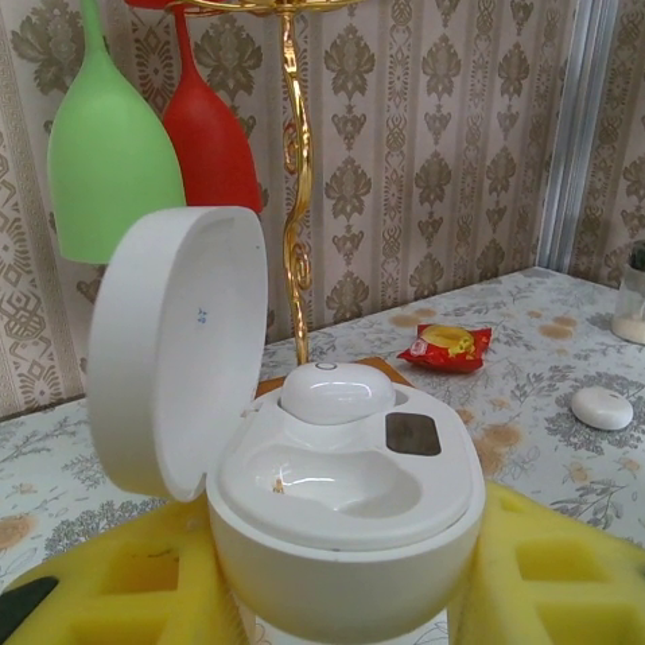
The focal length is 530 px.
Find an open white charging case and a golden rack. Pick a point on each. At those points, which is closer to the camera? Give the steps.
Open white charging case: pixel (350, 531), depth ≈ 5.9 cm
Golden rack: pixel (303, 179), depth ≈ 34.1 cm
Compare the depths: 5.9 < 34.1
Closer to the camera: open white charging case
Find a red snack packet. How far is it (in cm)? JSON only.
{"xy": [449, 345], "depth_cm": 53.9}
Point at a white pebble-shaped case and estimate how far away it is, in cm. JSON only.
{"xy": [602, 407], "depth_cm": 44.7}
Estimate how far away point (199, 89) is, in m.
0.41
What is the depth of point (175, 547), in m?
0.07
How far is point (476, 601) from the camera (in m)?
0.06
